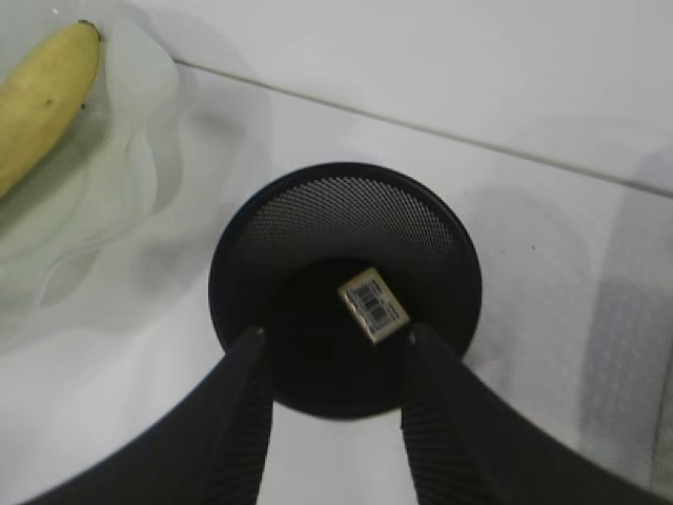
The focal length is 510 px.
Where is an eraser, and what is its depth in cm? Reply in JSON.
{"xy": [371, 303], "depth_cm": 24.5}
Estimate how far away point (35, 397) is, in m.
0.246
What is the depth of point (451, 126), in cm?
29.4
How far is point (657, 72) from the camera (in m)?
0.304
